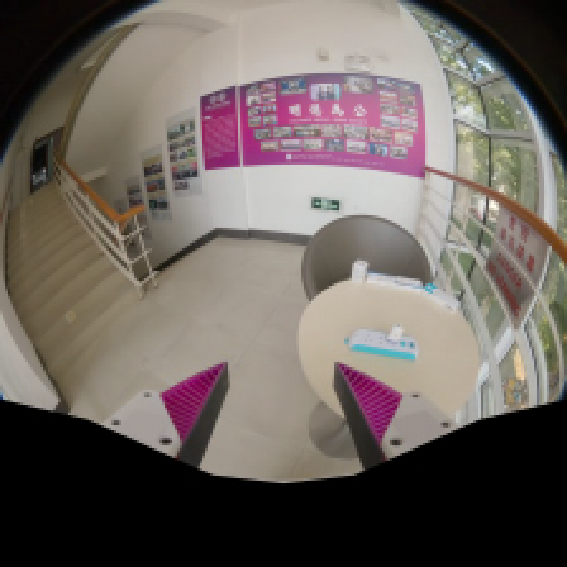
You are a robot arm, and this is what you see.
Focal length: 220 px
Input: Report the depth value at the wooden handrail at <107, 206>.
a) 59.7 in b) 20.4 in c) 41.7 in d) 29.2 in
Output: a
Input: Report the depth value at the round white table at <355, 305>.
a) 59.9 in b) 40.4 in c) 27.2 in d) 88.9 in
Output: c
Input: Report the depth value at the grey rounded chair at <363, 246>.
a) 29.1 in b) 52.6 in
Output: b
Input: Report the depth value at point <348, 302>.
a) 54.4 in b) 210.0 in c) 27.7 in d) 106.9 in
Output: c
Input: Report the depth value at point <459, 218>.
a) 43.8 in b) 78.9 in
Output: b
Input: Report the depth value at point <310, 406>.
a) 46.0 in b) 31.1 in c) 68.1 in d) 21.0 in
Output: a
